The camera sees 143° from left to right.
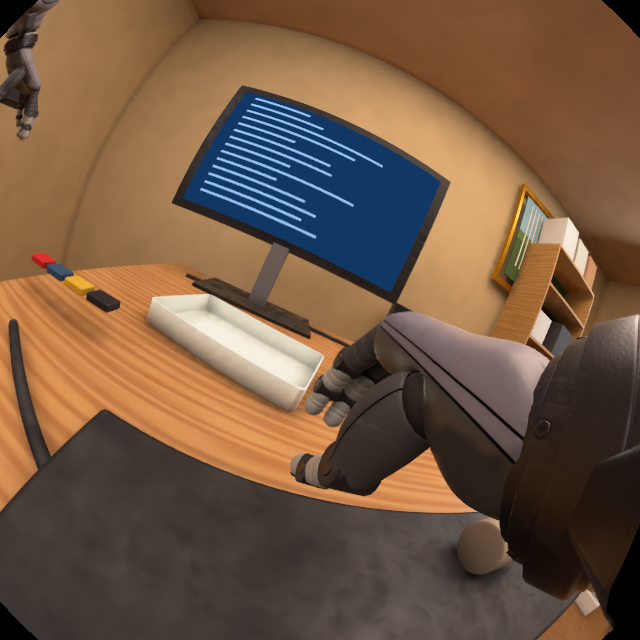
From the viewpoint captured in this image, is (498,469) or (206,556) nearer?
(498,469)

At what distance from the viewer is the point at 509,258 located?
153.2 centimetres

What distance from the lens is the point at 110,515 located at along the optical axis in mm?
88

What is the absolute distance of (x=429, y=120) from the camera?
1339 millimetres

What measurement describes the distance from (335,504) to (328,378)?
14.0cm

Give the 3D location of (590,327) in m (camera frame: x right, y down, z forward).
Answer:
(3.300, 0.091, 1.879)

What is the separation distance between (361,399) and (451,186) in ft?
6.26

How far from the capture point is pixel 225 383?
343 mm

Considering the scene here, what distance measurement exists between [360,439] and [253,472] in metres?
0.19

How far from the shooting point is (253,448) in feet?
0.81

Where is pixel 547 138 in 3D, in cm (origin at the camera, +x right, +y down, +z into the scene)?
(167.7, -133.8, 100.5)

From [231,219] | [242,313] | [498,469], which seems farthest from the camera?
[231,219]

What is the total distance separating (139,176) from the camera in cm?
128.1

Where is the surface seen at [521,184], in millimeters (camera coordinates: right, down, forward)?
(1696, -1140, 1476)

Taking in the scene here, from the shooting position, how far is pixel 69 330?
22.7 cm

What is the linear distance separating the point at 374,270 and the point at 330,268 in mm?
145

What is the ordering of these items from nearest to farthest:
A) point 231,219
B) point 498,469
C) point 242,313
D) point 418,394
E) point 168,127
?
1. point 498,469
2. point 418,394
3. point 242,313
4. point 231,219
5. point 168,127

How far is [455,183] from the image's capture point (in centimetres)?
146.0

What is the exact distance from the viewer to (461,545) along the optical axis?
15.9 centimetres

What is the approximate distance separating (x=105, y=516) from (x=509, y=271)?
2.20 metres

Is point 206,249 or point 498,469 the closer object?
point 498,469

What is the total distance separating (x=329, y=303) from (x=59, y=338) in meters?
1.44

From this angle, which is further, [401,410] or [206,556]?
[206,556]
